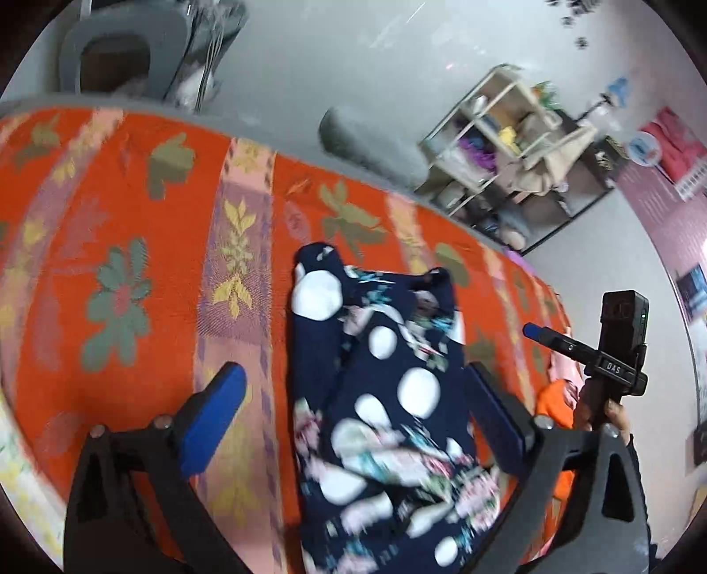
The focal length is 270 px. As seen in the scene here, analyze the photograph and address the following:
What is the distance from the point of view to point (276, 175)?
29.2cm

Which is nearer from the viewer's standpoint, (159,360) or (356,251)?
(159,360)

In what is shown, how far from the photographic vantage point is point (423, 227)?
0.41 m

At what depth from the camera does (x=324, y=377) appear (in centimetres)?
19.8

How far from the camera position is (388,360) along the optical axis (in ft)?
0.75

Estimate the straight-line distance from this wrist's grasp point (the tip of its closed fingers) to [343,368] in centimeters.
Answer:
8.6

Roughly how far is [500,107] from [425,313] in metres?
1.12

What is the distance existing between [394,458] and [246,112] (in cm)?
120.4

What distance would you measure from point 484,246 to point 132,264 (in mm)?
567

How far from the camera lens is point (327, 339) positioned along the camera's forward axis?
0.706 feet

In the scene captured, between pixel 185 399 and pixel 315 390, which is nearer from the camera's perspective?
pixel 185 399

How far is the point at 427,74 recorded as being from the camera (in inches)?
31.68

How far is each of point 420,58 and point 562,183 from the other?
89.6 centimetres

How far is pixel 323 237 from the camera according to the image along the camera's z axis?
28.6 cm

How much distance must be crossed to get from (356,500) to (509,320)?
408 millimetres

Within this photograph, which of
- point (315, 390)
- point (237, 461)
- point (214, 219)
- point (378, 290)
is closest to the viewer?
point (237, 461)

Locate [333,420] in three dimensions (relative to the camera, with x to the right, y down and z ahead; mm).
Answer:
(-17, 100, 182)

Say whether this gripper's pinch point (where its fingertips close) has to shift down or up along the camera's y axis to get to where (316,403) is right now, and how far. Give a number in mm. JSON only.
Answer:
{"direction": "down", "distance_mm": 53}

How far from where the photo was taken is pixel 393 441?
194 mm

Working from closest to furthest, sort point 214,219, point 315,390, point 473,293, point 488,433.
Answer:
point 488,433, point 315,390, point 214,219, point 473,293

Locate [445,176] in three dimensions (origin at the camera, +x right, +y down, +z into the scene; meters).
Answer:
(0.445, -0.541, 1.212)

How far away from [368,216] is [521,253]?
156.7 centimetres

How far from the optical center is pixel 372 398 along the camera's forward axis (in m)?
0.21

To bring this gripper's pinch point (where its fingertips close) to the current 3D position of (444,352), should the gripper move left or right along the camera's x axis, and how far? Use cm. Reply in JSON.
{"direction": "right", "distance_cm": 9.4}

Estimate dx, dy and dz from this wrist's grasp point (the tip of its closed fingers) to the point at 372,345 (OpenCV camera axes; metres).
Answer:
(0.014, 0.016, 0.094)

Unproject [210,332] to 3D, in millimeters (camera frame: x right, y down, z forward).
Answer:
(-110, 36, 180)

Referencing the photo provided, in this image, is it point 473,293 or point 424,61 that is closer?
point 473,293
